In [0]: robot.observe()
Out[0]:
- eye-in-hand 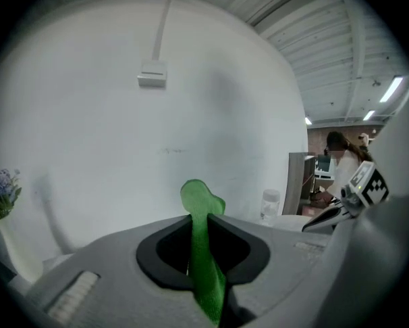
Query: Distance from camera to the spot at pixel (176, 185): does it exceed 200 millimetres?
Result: yes
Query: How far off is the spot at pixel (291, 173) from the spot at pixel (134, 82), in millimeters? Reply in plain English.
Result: The distance is about 1166 millimetres.
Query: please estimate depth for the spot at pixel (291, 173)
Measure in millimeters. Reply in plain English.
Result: I'd say 740 millimetres.
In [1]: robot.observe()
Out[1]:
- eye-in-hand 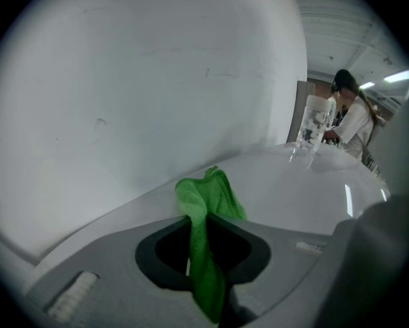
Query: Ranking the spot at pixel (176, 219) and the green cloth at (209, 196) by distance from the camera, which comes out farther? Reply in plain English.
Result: The more distant is the green cloth at (209, 196).
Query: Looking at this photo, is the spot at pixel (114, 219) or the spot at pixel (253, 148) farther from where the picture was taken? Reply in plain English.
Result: It would be the spot at pixel (253, 148).
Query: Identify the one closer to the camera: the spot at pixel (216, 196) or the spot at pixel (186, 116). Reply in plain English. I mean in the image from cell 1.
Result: The spot at pixel (216, 196) is nearer.
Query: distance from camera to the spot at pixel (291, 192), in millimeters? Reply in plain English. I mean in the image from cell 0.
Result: About 741 millimetres.
